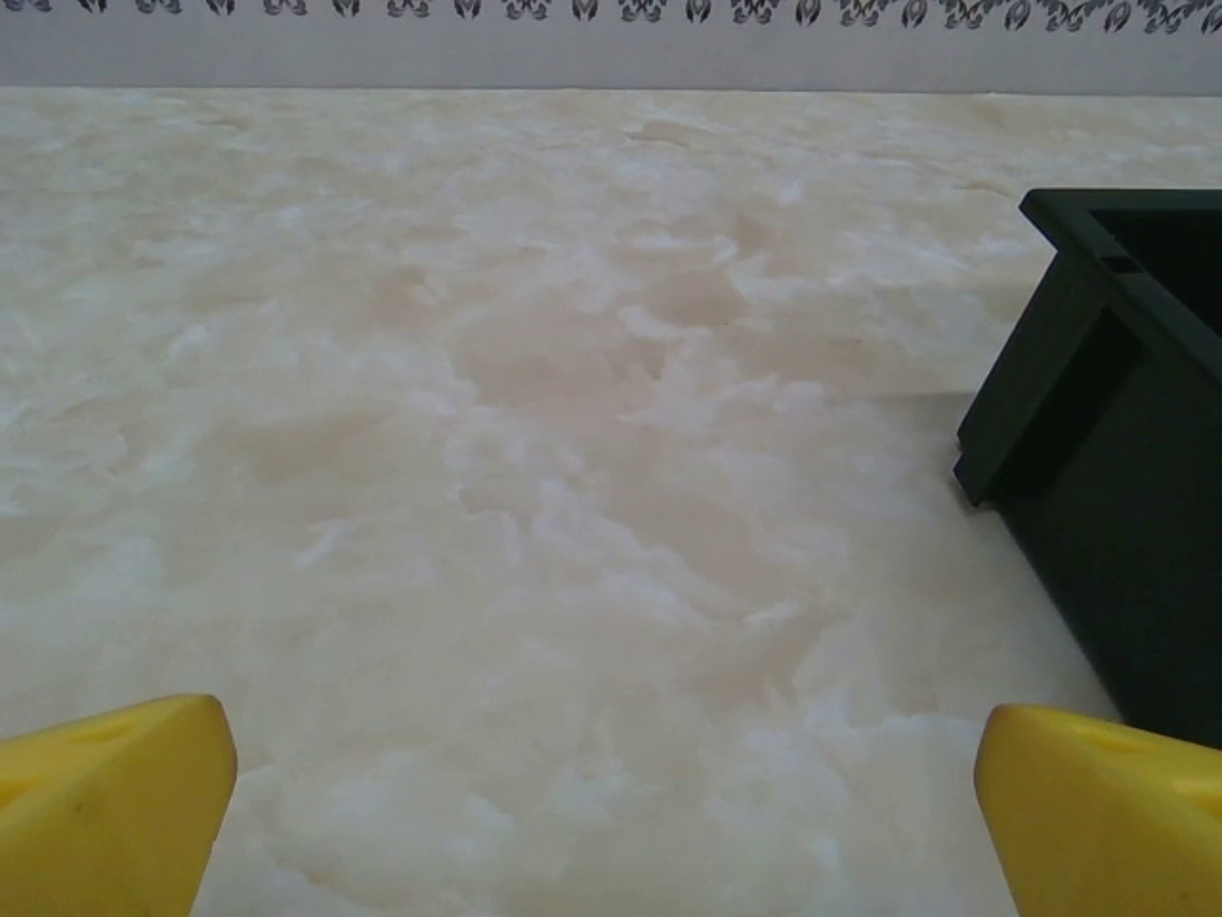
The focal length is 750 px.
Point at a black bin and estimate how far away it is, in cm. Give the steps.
Pixel: (1093, 425)
Edges: (1088, 191), (1088, 656)
Apparent size = 656 - 191 = 465 px
Physical size ≈ 11.4 cm
Depth = focal length · physical size / apparent size = 750 · 11.4 / 465 = 18.4 cm
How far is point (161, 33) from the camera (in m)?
0.373
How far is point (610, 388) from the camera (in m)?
0.245
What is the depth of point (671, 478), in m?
0.219
